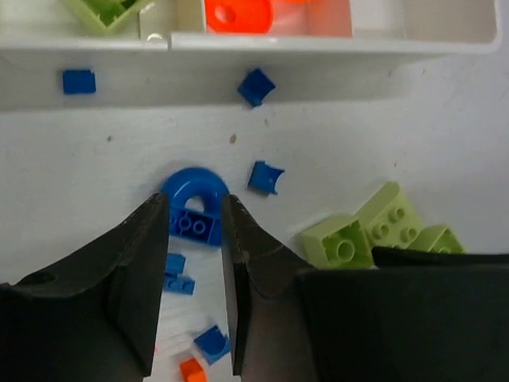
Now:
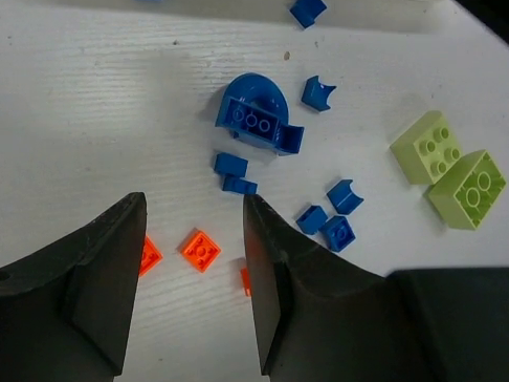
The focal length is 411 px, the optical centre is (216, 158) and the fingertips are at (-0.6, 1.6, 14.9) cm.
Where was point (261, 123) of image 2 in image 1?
[195, 225]
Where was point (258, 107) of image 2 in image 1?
[193, 207]
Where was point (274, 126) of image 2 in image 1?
[210, 226]
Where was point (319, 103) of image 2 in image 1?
[267, 188]
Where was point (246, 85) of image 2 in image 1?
[185, 181]
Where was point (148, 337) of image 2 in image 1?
out of view
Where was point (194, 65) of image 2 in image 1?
[130, 161]
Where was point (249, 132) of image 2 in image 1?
[183, 236]
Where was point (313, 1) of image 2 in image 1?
[261, 82]
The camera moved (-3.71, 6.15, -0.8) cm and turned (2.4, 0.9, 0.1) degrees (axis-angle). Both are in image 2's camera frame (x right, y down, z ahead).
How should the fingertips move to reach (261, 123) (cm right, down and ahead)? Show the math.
Match in image 1: (195, 225)
Lens distortion: small
With the camera's turn undone = (195, 225) rotated by (-2.4, -0.9, -0.1) degrees = (188, 243)
Shift in y = 243 - 123 = 120 px
Pixels from centre = 243 - 158 = 85 px
Depth = (focal length * move down - pixels from centre * move ahead) / shift = (411 * 6.15 - 85 * (-0.8)) / 120 = (2527.65 - (-68)) / 120 = 2595.65 / 120 = 21.6 cm
Right of the camera = (x - centre x) * depth / focal length = (261 - 216) * 21.6 / 411 = 2.4 cm
Down from the camera = (y - centre y) * depth / focal length = (123 - 158) * 21.6 / 411 = -1.8 cm
From the fingertips = (right, down, depth) - fingertips = (2.4, -1.8, 21.6) - (-0.6, 1.6, 14.9) = (3.0, -3.4, 6.7) cm
Would closing now pinch that exact spot? no
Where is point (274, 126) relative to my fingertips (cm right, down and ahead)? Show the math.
Match in image 1: (210, 226)
Lens distortion: small
With the camera's turn undone = (210, 226) rotated by (-2.4, -0.9, -0.1) degrees = (204, 244)
Shift in y = 244 - 126 = 118 px
Pixels from centre = 244 - 158 = 86 px
Depth = (focal length * move down - pixels from centre * move ahead) / shift = (411 * 6.15 - 86 * (-0.8)) / 118 = (2527.65 - (-68.8)) / 118 = 2596.45 / 118 = 22.0 cm
Right of the camera = (x - centre x) * depth / focal length = (274 - 216) * 22.0 / 411 = 3.1 cm
Down from the camera = (y - centre y) * depth / focal length = (126 - 158) * 22.0 / 411 = -1.7 cm
From the fingertips = (right, down, depth) - fingertips = (3.1, -1.7, 22.0) - (-0.6, 1.6, 14.9) = (3.7, -3.3, 7.1) cm
Would closing now pinch that exact spot? no
